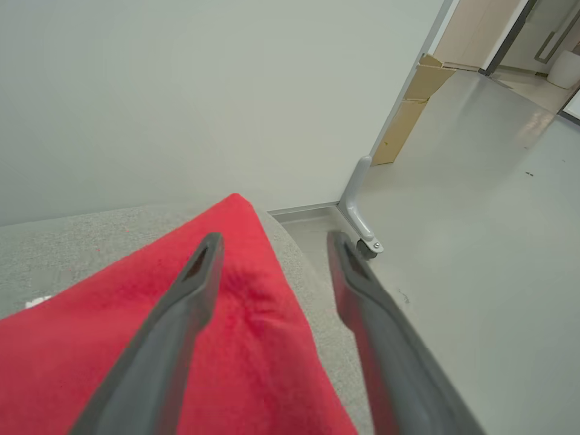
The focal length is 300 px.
Q1. how much further is point <547, 90> than point <394, 348> from the cam
A1. 3.236 metres farther.

Q2. What's the straight distance from point <366, 293> over to point <394, 348>?
A2. About 0.016 metres apart.

Q3. Is it more than 0.56 metres from the camera to point <551, 220>? True or false?
A3. True.

Q4. Given point <366, 293> and point <458, 122>, return the one farther from the camera.
A4. It would be point <458, 122>.

Q5. Estimate how far from the lens point <459, 233> is.
A5. Somewhere near 1.104 metres.

Q6. Point <118, 77> — depth?
A6. About 0.423 metres from the camera.

